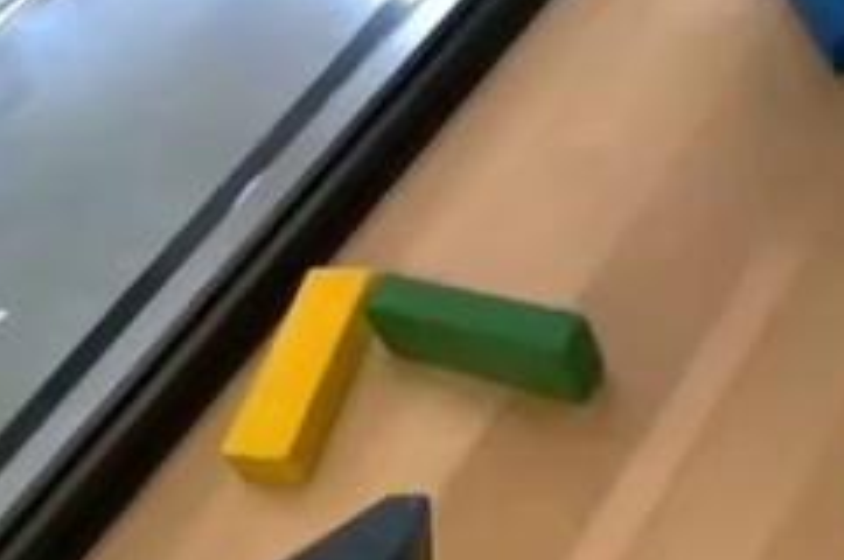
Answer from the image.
- the green block seen at (x=481, y=337) est. width: 2.6 cm
- straight-line distance the green block seen at (x=481, y=337) to the yellow block seen at (x=295, y=372): 6.4 cm
- the green block seen at (x=481, y=337) distance from lens: 33.3 cm
